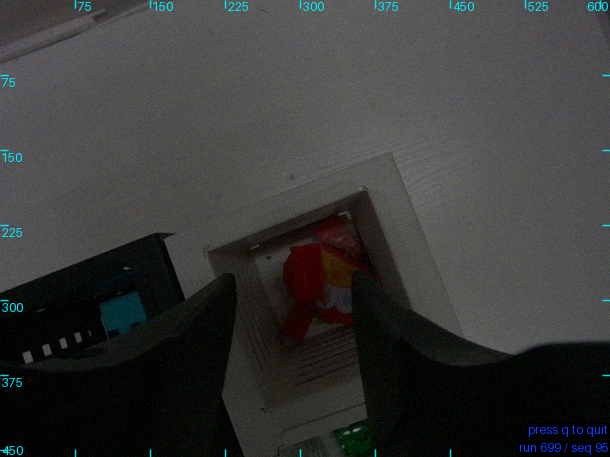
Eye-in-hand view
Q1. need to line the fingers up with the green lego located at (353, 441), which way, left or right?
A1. right

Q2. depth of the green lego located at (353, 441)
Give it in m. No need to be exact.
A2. 0.24 meters

